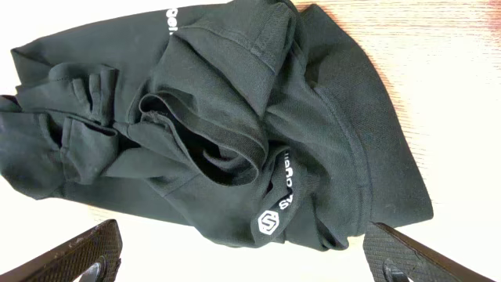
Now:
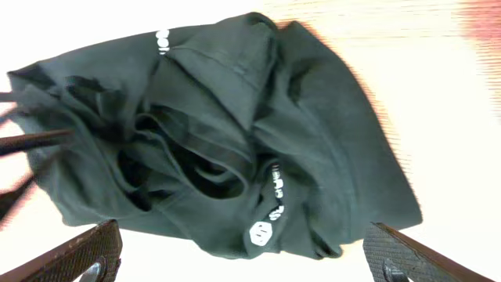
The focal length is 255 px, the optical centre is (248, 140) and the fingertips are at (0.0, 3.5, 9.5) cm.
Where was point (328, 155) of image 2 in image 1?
[344, 144]
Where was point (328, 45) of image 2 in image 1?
[347, 32]
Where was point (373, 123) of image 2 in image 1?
[390, 114]
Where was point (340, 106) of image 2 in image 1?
[358, 95]
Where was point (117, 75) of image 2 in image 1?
[122, 55]
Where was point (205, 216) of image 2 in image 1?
[210, 203]
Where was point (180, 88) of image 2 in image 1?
[190, 69]
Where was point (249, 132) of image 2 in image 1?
[262, 118]
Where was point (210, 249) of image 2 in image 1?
[213, 236]
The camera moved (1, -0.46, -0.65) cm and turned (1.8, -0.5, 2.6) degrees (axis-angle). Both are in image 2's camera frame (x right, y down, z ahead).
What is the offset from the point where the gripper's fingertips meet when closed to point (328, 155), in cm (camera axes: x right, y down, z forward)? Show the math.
Same point in image 1: (344, 144)
Lens distortion: small
With the camera's turn undone = (344, 144) rotated by (-1.8, 0.5, -2.6) degrees = (347, 148)
Disparity in x = 347 - 328 = 19 px
Pixels from centre = 347 - 248 = 99 px
Depth = (focal length * move right - pixels from centre * move ahead) / disparity = (255 * 1 - 99 * (-0.65)) / 19 = (255 - (-64.35)) / 19 = 319.35 / 19 = 16.8 cm
Right of the camera = (x - centre x) * depth / focal length = (328 - 248) * 16.8 / 255 = 5.3 cm
Down from the camera = (y - centre y) * depth / focal length = (155 - 140) * 16.8 / 255 = 1.0 cm
From the fingertips = (right, down, depth) - fingertips = (5.3, 1.0, 16.8) - (0.0, 3.5, 9.5) = (5.3, -2.5, 7.3) cm
Is that point where the fingertips would close? no
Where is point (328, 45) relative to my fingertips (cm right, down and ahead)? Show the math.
Same point in image 1: (347, 32)
Lens distortion: small
With the camera's turn undone = (347, 32) rotated by (-1.8, 0.5, -2.6) degrees = (343, 37)
Disparity in x = 343 - 328 = 15 px
Pixels from centre = 343 - 248 = 95 px
Depth = (focal length * move right - pixels from centre * move ahead) / disparity = (255 * 1 - 95 * (-0.65)) / 15 = (255 - (-61.75)) / 15 = 316.75 / 15 = 21.1 cm
Right of the camera = (x - centre x) * depth / focal length = (328 - 248) * 21.1 / 255 = 6.6 cm
Down from the camera = (y - centre y) * depth / focal length = (45 - 140) * 21.1 / 255 = -7.9 cm
From the fingertips = (right, down, depth) - fingertips = (6.6, -7.9, 21.1) - (0.0, 3.5, 9.5) = (6.6, -11.4, 11.6) cm
Is that point where the fingertips would close? no
